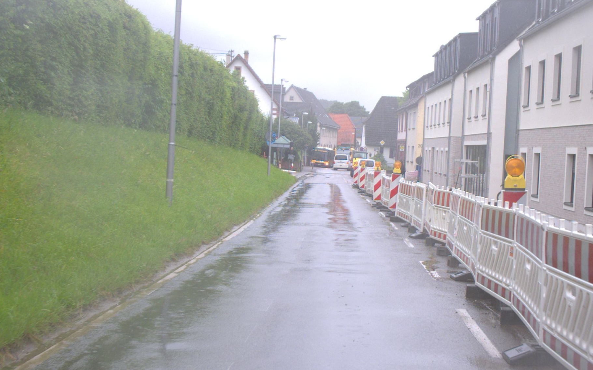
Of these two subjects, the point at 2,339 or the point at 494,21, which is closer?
the point at 2,339

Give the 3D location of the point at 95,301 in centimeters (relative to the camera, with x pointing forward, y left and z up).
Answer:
(1084, 194, -112)

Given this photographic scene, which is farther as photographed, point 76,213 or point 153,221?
point 153,221

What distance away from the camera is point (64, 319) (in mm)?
9727

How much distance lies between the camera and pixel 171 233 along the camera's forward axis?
684 inches

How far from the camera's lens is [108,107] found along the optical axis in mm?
30187

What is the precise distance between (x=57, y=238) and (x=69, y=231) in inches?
22.9

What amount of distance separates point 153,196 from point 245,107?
150 ft

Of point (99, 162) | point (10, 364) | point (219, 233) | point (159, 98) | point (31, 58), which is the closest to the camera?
point (10, 364)

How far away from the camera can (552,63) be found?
35.0 m

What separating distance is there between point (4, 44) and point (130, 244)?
7572 millimetres

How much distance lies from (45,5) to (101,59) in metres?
6.00

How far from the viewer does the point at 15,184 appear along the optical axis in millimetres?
13097

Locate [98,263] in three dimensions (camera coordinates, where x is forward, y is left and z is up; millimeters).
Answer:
(12358, 2190, -861)

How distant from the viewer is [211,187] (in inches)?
1139

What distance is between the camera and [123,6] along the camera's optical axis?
1190 inches

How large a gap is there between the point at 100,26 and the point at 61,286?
18.4 meters

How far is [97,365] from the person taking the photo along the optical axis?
8.27 meters

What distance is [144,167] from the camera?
23.3 m

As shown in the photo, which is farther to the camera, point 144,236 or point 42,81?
point 42,81

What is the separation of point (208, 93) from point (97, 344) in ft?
130

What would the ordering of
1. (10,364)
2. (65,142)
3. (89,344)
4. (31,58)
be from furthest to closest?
(31,58) > (65,142) > (89,344) > (10,364)

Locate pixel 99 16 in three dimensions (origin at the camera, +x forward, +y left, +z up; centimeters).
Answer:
(2768, 488, 414)
